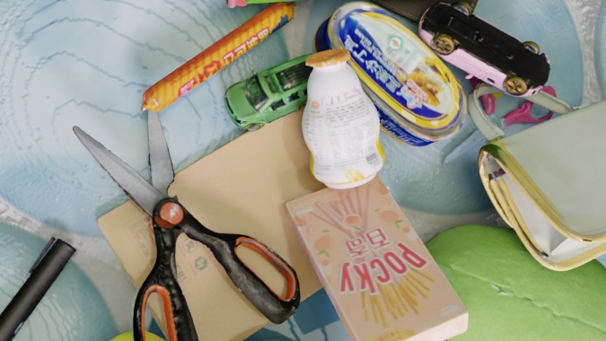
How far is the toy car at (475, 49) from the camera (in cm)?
72.1
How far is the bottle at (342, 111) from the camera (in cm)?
66.7
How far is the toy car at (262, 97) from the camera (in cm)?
69.0
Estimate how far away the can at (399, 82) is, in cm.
71.3
